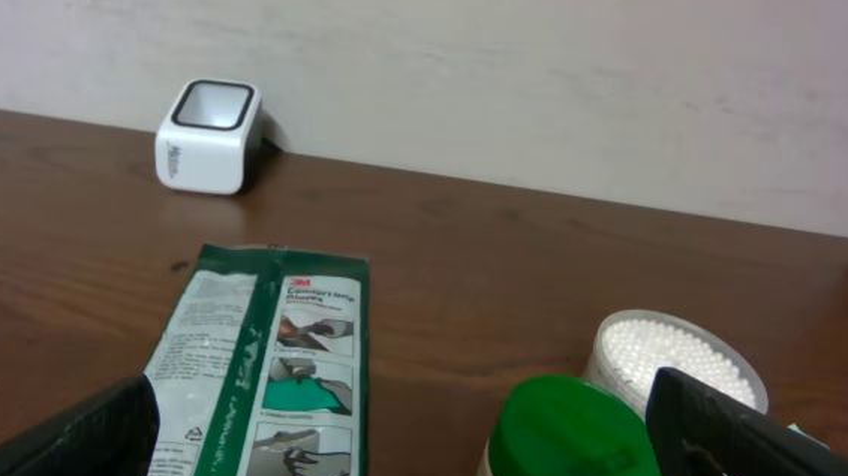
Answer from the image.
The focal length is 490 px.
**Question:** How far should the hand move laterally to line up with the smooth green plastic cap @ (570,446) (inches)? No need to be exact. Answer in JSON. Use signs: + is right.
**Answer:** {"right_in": 3}

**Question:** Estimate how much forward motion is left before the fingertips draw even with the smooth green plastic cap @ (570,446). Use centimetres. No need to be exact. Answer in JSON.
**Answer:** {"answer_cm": 7}

